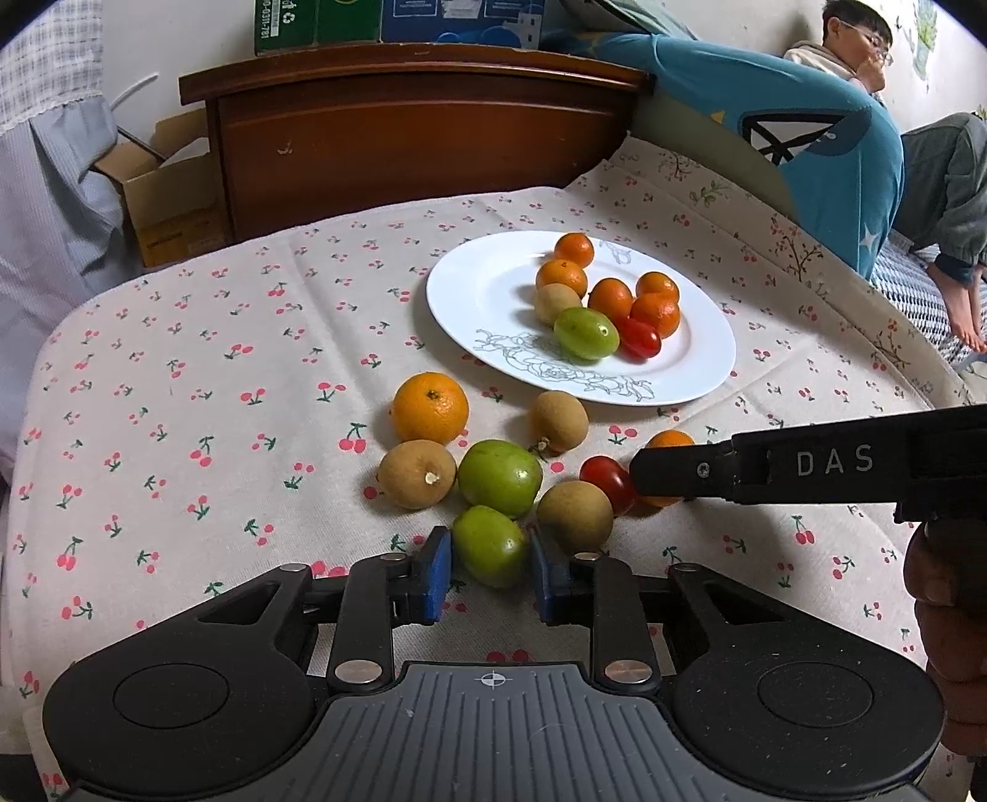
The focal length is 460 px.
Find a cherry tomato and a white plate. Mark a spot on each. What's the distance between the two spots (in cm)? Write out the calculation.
Cherry tomato: pixel (601, 472), depth ≈ 18.3 cm
White plate: pixel (481, 288), depth ≈ 29.3 cm
Offset across the image ≈ 12.1 cm
Depth offset = 29.3 - 18.3 = 11.0 cm
Straight-line distance = sqrt(offset across the image^2 + depth offset^2) = sqrt(12.1^2 + 11.0^2) = 16.4 cm
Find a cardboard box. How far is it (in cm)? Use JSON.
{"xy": [173, 202], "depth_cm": 40.6}
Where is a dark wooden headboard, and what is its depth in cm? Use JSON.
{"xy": [313, 134], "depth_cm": 34.3}
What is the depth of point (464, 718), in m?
0.05
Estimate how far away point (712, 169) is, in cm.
37.6
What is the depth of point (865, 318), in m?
0.29
